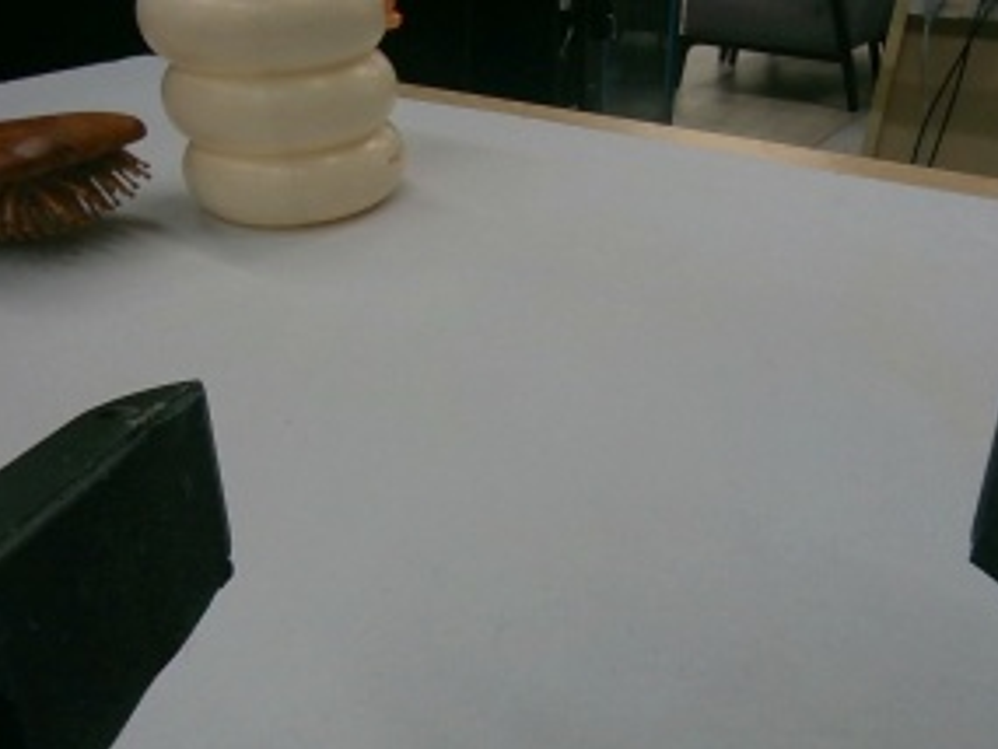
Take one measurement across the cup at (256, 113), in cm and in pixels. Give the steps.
Actual size ≈ 9.4 cm
Edge pixels: (169, 113), (390, 113)
Size in the image = 390 − 169 = 221 px
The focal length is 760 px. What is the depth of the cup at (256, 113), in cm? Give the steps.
Depth = focal length × actual size ÷ size in the image = 760 × 9.4 ÷ 221 = 32.3 cm
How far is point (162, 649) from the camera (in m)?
0.08
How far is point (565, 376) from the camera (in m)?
0.25
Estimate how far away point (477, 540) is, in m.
0.19
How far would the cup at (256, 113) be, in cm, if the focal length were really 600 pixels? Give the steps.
Depth = focal length × actual size ÷ size in the image = 600 × 9.4 ÷ 221 = 25.5 cm
